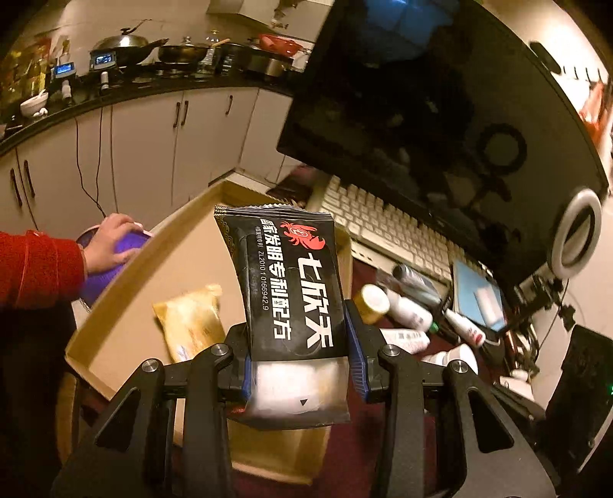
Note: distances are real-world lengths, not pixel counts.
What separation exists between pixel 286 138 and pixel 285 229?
0.344 meters

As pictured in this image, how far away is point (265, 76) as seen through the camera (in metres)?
1.272

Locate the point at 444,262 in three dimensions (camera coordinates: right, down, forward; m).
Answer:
(0.276, 0.023, 0.404)

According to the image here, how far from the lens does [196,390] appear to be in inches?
2.29

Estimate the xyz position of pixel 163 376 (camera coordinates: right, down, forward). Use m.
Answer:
(-0.050, 0.045, 0.065)

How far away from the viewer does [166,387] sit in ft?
0.204

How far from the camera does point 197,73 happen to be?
950 mm

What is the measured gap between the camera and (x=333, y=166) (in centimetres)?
41.7

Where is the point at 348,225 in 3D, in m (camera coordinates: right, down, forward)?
(0.071, -0.040, 0.367)

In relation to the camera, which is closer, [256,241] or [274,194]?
[256,241]

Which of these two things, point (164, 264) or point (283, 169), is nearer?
point (164, 264)

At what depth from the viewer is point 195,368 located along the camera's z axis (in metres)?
0.069

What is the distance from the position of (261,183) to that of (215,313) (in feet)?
5.739

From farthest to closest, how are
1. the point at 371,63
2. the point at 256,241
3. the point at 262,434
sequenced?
the point at 371,63
the point at 262,434
the point at 256,241

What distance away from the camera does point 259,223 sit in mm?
115

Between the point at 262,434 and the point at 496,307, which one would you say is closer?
the point at 262,434

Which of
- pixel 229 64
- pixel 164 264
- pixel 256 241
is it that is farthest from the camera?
pixel 229 64

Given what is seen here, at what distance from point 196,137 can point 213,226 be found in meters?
1.079

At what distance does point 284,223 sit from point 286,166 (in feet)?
5.534

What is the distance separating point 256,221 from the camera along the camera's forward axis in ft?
0.377

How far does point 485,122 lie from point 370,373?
445 mm

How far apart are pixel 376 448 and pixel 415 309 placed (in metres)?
0.181

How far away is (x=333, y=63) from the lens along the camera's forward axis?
0.288 meters
